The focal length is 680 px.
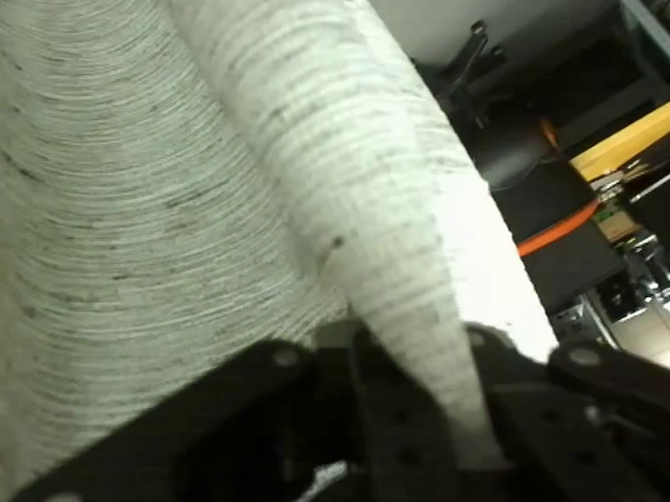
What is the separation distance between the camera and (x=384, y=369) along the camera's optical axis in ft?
0.387

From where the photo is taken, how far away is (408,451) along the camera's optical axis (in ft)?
0.304

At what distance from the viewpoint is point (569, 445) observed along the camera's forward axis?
96 mm

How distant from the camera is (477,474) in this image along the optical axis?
0.324 feet

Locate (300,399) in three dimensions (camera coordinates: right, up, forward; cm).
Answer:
(-0.6, -2.5, 11.8)

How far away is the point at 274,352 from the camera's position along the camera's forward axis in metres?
0.119

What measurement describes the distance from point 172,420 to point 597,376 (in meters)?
0.070

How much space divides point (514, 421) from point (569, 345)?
0.033m

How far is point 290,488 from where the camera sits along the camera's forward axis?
12.2 centimetres

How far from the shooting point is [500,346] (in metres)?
0.132

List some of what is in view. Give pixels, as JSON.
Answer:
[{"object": "curtain", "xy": [104, 165]}]

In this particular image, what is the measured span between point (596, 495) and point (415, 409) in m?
0.026

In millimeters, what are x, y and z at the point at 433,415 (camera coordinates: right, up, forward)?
(14, -23, 101)

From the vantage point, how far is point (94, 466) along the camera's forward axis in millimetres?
92
